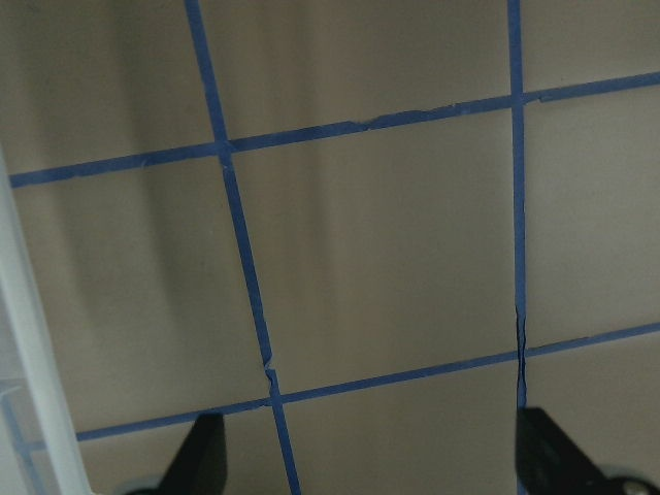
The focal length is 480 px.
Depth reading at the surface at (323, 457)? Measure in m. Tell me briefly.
0.473 metres, roughly.
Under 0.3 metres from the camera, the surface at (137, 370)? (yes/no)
No.
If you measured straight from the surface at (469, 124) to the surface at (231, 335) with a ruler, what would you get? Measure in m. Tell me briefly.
Roughly 0.267 metres.
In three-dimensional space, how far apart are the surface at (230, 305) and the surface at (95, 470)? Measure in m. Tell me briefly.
Roughly 0.215 metres in a straight line.
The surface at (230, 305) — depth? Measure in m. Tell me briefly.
About 0.411 metres from the camera.
